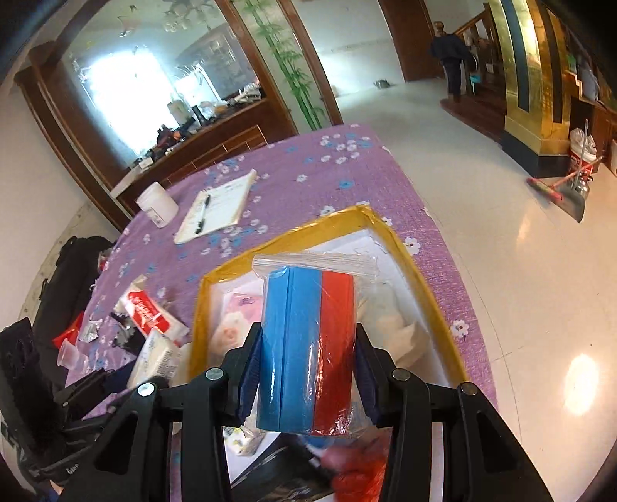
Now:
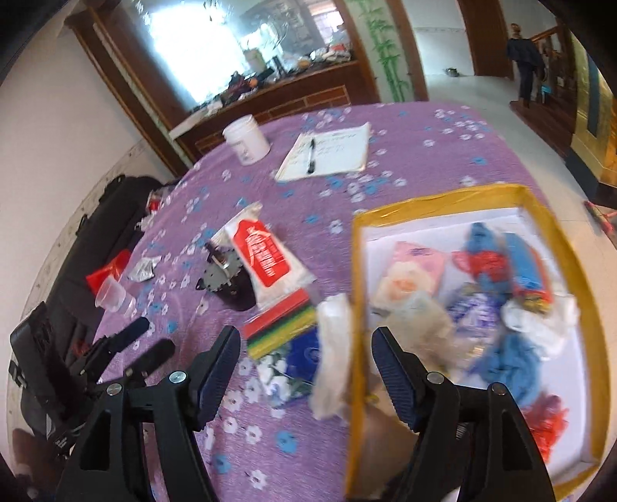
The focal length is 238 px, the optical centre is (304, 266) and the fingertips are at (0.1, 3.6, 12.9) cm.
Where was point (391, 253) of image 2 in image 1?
[227, 305]
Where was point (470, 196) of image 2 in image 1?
[302, 234]
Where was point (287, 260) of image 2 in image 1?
[166, 319]
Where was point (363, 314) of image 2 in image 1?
[196, 360]
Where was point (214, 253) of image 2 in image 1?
[118, 319]
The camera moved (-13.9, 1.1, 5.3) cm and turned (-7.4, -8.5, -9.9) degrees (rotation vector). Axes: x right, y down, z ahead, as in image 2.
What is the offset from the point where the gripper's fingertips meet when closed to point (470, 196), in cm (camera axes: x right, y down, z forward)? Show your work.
Same point in image 1: (302, 234)
Lens distortion: too large to triangulate
Depth ≈ 20.9 cm
Right of the camera ≈ 18.5 cm
Down from the camera ≈ -7.8 cm
Offset = (right, down, depth) − fingertips = (18.5, -7.8, 20.9) − (0.1, 3.6, 12.9) = (18.4, -11.4, 8.0) cm
If I closed now, would that point be between the fingertips? no
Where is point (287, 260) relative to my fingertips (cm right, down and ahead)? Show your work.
Same point in image 1: (166, 319)
Lens distortion: too large to triangulate
Depth ≈ 27.2 cm
Right of the camera = (x − centre x) × depth ÷ focal length = (287 − 304) × 27.2 ÷ 238 = -1.9 cm
Down from the camera = (y − centre y) × depth ÷ focal length = (260 − 266) × 27.2 ÷ 238 = -0.7 cm
Offset = (right, down, depth) − fingertips = (-1.9, -0.7, 27.2) − (0.1, 3.6, 12.9) = (-2.0, -4.3, 14.3) cm
If I closed now, would that point be between the fingertips? no
